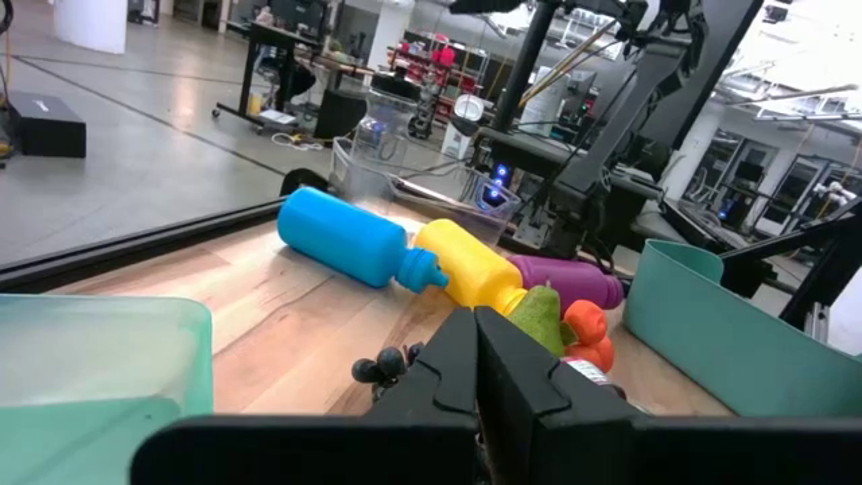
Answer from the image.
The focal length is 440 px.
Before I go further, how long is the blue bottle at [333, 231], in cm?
It comes to about 20.0 cm.
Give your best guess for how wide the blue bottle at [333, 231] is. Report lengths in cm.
About 7.3 cm.
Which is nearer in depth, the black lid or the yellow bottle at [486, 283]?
The yellow bottle is in front.
